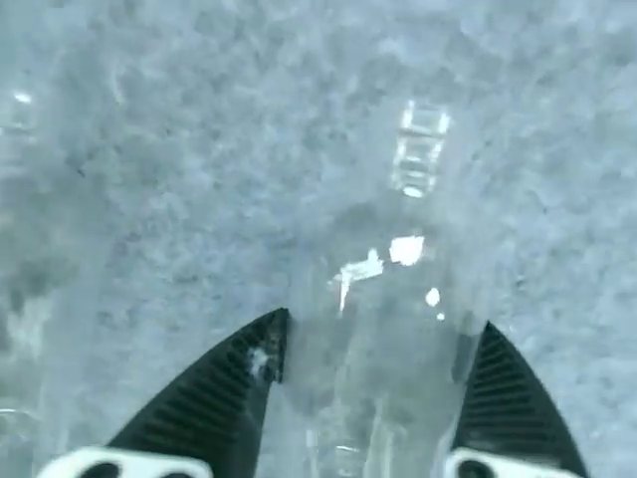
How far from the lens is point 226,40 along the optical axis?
9.3 centimetres

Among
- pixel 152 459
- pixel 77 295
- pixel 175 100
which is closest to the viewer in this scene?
pixel 152 459

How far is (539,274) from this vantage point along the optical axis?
0.114 meters

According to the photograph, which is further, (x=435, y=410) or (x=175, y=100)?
(x=435, y=410)

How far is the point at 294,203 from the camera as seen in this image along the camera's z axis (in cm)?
10.8

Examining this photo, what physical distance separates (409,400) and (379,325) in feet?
0.092

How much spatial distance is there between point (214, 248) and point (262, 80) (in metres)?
0.043

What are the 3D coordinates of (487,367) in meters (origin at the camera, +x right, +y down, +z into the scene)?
(0.035, 0.029, 0.101)

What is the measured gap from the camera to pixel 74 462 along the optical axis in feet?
0.225

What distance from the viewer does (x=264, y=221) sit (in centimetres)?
11.0

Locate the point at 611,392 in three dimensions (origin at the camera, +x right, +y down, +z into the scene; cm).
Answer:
(8.2, 4.5, 13.1)

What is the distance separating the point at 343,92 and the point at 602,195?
0.212ft

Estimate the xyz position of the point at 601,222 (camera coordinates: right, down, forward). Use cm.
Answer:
(6.5, -0.4, 10.8)

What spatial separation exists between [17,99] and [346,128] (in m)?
0.073

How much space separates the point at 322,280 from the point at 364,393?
4.0 cm

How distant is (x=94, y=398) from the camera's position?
0.447ft

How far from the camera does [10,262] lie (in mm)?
117

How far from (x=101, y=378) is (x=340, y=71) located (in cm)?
11.0

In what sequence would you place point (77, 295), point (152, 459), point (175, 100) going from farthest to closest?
point (77, 295), point (175, 100), point (152, 459)

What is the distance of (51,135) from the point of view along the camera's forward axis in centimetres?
10.2

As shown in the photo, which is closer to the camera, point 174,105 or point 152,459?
point 152,459

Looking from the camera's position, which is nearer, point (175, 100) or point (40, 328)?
point (175, 100)

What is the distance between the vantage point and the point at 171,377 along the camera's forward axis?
0.132 m
